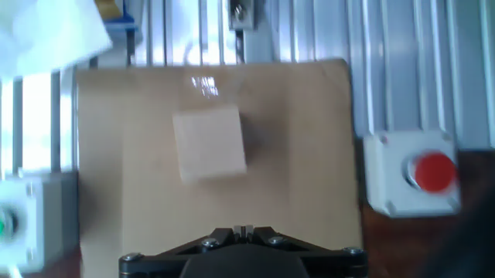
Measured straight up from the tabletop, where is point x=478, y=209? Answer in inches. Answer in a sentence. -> Relative to the tabletop, the height of point x=478, y=209 is 0.0 inches.
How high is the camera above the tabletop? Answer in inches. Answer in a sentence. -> The camera is 14.8 inches above the tabletop.
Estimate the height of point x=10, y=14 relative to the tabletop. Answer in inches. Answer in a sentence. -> Point x=10, y=14 is 2.8 inches above the tabletop.
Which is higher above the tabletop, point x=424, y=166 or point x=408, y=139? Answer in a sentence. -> The one that's higher is point x=424, y=166.
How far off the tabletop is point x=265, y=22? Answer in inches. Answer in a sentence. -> Point x=265, y=22 is 0.0 inches above the tabletop.
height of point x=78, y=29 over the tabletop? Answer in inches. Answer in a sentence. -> Relative to the tabletop, the height of point x=78, y=29 is 3.2 inches.
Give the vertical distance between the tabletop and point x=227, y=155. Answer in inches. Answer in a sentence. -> Measured up from the tabletop, point x=227, y=155 is at 2.7 inches.
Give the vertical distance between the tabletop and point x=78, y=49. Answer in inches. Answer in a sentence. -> Point x=78, y=49 is 3.0 inches above the tabletop.
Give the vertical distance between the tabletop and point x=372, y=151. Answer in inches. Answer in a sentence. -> Measured up from the tabletop, point x=372, y=151 is at 2.1 inches.
